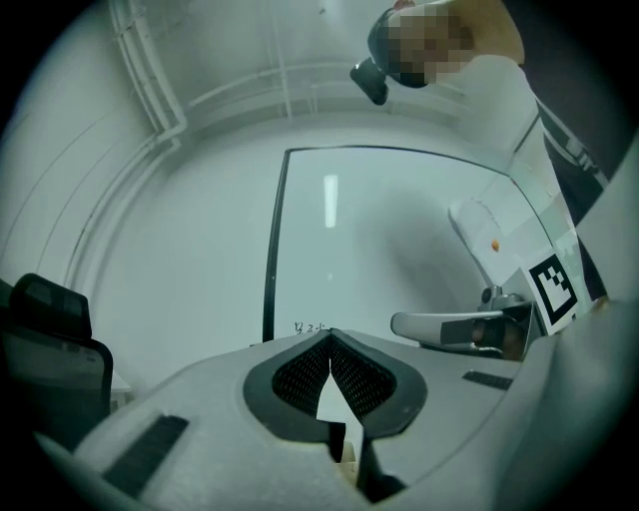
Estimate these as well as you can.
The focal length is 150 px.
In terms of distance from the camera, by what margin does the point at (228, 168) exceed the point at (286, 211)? 682 mm
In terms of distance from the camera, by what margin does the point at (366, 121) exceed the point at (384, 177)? 911 mm
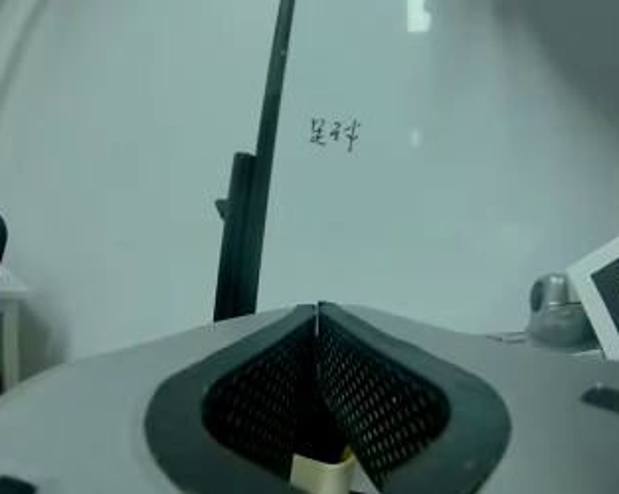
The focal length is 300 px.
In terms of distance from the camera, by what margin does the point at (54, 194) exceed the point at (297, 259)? 657 mm
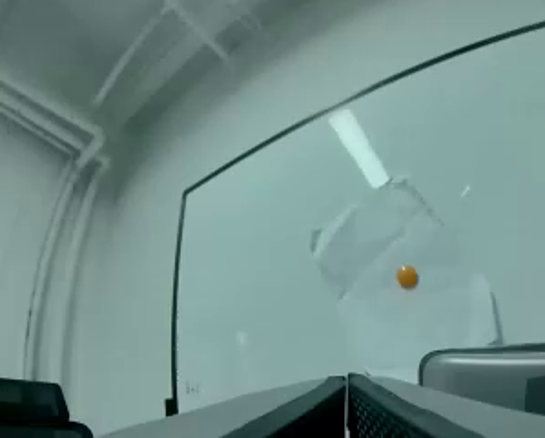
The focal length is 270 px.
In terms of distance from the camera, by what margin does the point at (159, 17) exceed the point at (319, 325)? 1363 mm
